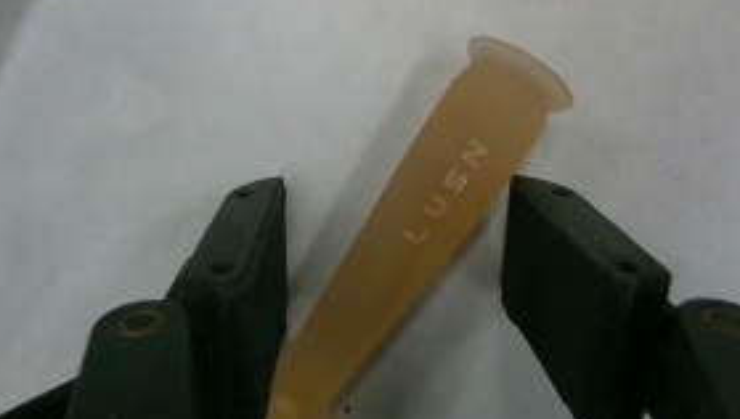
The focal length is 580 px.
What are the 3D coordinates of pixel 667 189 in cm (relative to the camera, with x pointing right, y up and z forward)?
(5.8, 0.4, 11.4)

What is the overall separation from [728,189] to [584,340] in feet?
0.207

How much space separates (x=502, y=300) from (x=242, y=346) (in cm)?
6.0

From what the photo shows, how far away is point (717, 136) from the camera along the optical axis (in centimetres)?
11.5

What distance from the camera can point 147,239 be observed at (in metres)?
0.107

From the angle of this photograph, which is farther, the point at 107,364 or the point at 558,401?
the point at 558,401

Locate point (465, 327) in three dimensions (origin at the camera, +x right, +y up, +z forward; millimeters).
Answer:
(18, -22, 112)

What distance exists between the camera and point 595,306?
0.071 metres

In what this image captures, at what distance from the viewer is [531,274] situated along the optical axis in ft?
0.285

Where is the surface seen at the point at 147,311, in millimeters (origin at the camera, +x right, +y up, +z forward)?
(-25, -12, 65)

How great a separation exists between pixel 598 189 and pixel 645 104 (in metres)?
0.019

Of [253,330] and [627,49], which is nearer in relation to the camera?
[253,330]

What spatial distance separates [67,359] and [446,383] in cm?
7.1

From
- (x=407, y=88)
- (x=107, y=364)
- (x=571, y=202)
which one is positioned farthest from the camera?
(x=407, y=88)

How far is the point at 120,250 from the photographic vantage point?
106 mm

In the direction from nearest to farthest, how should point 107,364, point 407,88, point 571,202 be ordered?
point 107,364 < point 571,202 < point 407,88

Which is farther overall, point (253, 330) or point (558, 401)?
point (558, 401)

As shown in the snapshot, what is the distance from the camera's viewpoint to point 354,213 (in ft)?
0.359

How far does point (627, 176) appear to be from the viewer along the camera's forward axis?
0.114 metres

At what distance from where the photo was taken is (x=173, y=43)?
0.349 ft

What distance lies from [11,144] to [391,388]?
0.085m

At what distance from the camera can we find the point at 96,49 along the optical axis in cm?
10.5

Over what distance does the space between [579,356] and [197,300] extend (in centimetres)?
4.8
